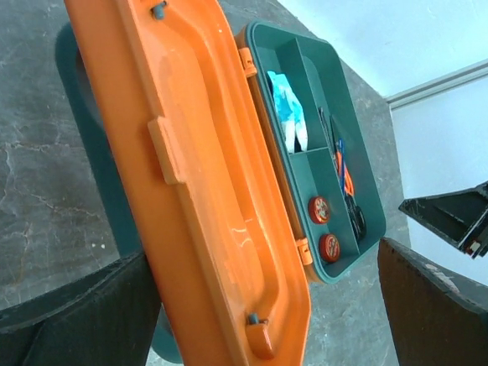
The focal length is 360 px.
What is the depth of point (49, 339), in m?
0.071
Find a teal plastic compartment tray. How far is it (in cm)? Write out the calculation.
Position in the image: (296, 54)
Edges: (283, 30), (351, 267)
Size in the image = sqrt((351 - 283)^2 + (267 - 30)^2) = 247 px
Actual size: about 22.1 cm
Distance from the camera = focal length * actual size / size in the image = 360 * 22.1 / 247 = 32.2 cm
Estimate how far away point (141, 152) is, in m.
0.115
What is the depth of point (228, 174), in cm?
21.6
